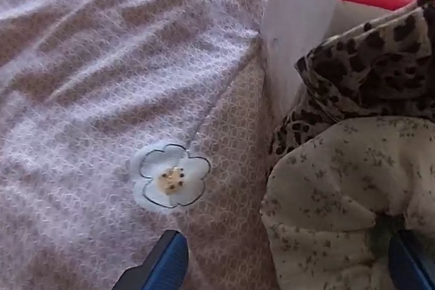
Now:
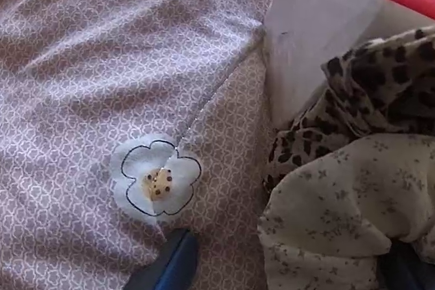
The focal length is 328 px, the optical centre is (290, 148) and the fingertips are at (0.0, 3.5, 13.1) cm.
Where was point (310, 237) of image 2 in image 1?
[305, 216]
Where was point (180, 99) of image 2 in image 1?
[187, 109]
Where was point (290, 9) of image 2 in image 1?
[276, 17]
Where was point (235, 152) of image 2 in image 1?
[240, 149]
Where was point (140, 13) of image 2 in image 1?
[145, 38]
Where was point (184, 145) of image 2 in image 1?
[194, 147]
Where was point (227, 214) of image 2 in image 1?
[238, 204]
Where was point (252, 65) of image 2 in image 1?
[251, 72]
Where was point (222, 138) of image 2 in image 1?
[228, 138]
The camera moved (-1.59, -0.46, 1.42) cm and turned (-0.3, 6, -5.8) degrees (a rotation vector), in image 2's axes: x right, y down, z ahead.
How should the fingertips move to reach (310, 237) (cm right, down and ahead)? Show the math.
Match in image 1: (305, 216)
Lens distortion: small
With the camera's turn undone = (305, 216) rotated by (0.3, -6, 5.8) degrees = (264, 214)
Parallax in x = 264 − 310 = -46 px
Pixels from centre = 264 − 290 = -26 px
Depth = (focal length × move right − pixels from centre × move ahead) / parallax = (328 × (-1.59) − (-26) × 1.42) / (-46) = (-521.52 − (-36.92)) / (-46) = -484.6 / (-46) = 10.5 cm
Right of the camera ≈ 0.6 cm
Down from the camera ≈ 3.0 cm
From the fingertips = (right, down, depth) − fingertips = (0.6, 3.0, 10.5) − (0.0, 3.5, 13.1) = (0.6, -0.5, -2.6) cm
Between the fingers? maybe
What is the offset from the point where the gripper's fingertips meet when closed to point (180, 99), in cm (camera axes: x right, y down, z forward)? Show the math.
Match in image 1: (187, 109)
Lens distortion: small
With the camera's turn undone = (187, 109) rotated by (0.3, -6, 5.8) degrees = (153, 93)
Parallax in x = 153 − 180 = -27 px
Pixels from centre = 153 − 290 = -137 px
Depth = (focal length × move right − pixels from centre × move ahead) / parallax = (328 × (-1.59) − (-137) × 1.42) / (-27) = (-521.52 − (-194.54)) / (-27) = -326.98 / (-27) = 12.1 cm
Right of the camera ≈ -4.3 cm
Down from the camera ≈ -1.9 cm
From the fingertips = (right, down, depth) − fingertips = (-4.3, -1.9, 12.1) − (0.0, 3.5, 13.1) = (-4.3, -5.4, -1.0) cm
Between the fingers? no
